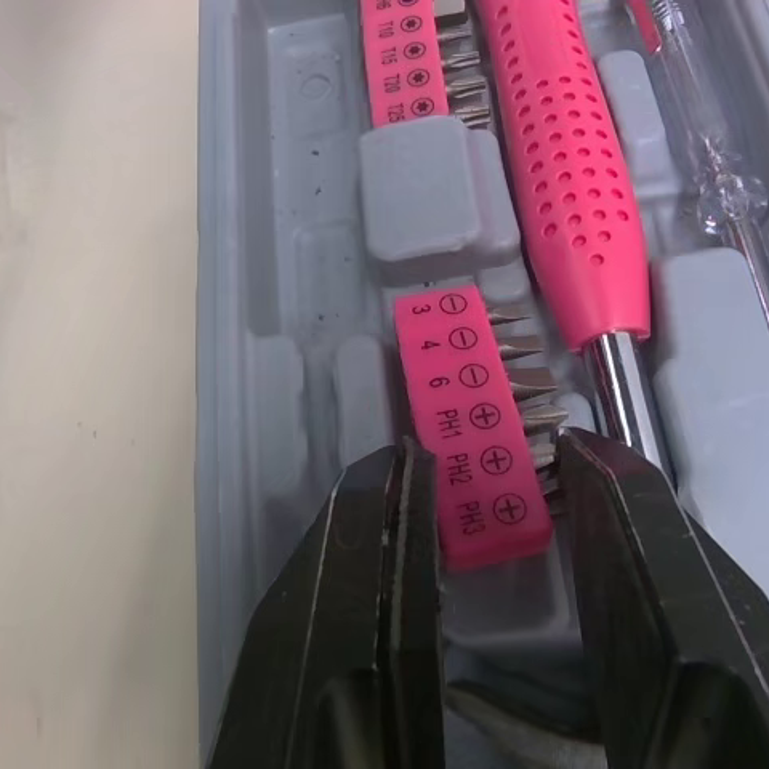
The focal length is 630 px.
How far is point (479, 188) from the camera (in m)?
0.12
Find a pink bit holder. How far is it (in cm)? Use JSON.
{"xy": [455, 401], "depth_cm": 10.1}
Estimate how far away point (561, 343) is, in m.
0.12
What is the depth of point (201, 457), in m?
0.10
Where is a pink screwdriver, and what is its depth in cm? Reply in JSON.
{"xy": [567, 177], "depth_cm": 11.7}
